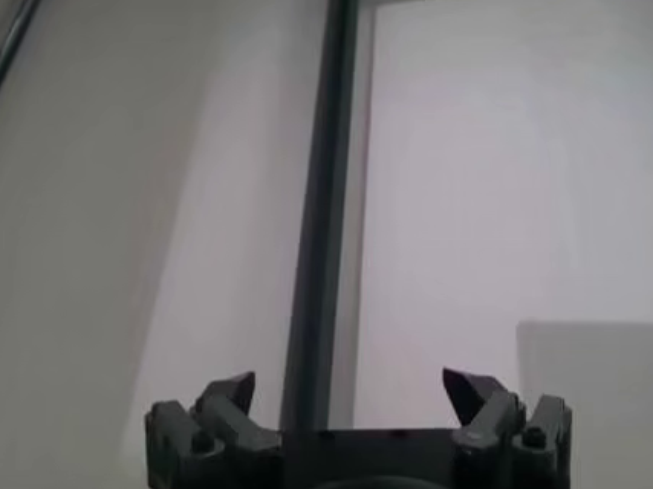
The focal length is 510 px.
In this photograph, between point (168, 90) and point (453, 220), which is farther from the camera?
point (168, 90)

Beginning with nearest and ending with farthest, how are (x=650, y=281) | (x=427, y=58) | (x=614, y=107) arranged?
(x=650, y=281), (x=614, y=107), (x=427, y=58)

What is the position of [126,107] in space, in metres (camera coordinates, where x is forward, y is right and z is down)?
(1.529, -0.604, -0.411)

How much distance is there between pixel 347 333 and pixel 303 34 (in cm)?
91.8

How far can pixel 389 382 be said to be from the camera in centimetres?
105.1

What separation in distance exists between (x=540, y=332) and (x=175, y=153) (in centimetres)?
103.7

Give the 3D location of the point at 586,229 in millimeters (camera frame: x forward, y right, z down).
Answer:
(1113, 576, -32)

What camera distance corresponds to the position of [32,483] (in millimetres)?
1065

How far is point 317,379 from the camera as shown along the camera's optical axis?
1.07 metres

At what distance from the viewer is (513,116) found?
1.28m

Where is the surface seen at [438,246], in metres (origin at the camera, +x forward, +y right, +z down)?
(1.165, 0.257, 0.006)

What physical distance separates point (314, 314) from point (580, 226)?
2.045 ft

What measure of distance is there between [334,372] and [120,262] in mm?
624

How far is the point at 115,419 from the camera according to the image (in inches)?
43.42

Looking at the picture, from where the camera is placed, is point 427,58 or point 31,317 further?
point 427,58

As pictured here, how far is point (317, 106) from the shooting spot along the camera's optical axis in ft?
4.53

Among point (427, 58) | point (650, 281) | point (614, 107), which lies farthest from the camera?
point (427, 58)

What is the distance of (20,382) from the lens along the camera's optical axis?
3.880ft

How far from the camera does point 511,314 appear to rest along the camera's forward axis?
3.491 ft

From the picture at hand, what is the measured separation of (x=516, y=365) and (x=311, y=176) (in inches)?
25.77

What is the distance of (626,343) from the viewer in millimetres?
997

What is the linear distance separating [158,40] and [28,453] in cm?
124.7

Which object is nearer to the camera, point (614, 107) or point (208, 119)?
point (614, 107)
